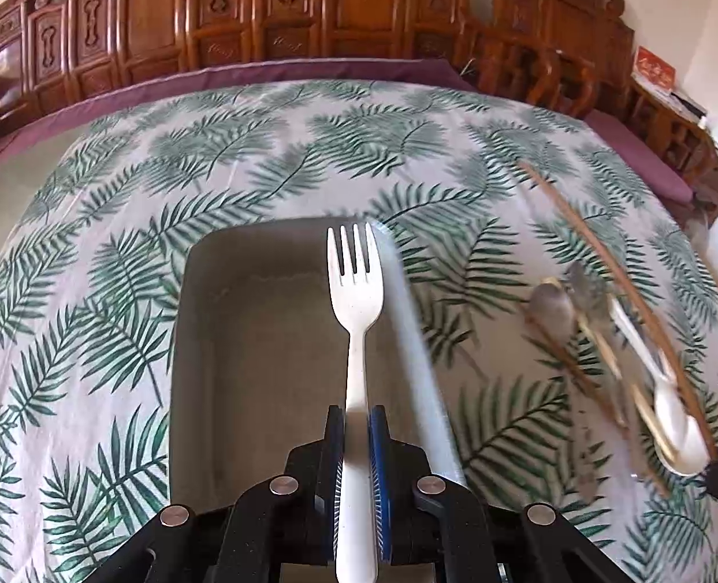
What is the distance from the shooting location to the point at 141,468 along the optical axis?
0.160 metres

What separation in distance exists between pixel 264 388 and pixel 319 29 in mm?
1167

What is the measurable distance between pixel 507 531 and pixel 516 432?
0.491ft

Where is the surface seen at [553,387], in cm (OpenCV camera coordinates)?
(13.7, 6.4, 21.6)

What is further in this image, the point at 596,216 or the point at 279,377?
the point at 596,216

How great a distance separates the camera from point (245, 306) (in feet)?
0.755

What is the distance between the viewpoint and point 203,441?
161 mm

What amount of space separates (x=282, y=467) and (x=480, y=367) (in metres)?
0.139

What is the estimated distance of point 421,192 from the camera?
13.09 inches

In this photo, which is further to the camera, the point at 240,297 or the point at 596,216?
the point at 596,216

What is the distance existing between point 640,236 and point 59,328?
63.3 cm

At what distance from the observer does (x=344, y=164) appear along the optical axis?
35.3 cm

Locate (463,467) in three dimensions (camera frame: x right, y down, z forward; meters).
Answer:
(0.061, 0.100, 0.180)

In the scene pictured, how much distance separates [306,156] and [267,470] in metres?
0.306

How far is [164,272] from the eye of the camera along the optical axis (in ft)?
0.818

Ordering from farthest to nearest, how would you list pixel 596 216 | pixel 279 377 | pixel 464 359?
pixel 596 216, pixel 464 359, pixel 279 377

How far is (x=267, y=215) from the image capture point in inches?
11.62

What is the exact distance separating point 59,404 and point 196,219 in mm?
193

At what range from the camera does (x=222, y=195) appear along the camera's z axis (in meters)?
0.310

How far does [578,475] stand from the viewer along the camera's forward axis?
176 millimetres

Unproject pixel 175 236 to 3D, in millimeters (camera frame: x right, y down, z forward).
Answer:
(-156, -50, 274)

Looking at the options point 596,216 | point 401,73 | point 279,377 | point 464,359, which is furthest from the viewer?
point 401,73
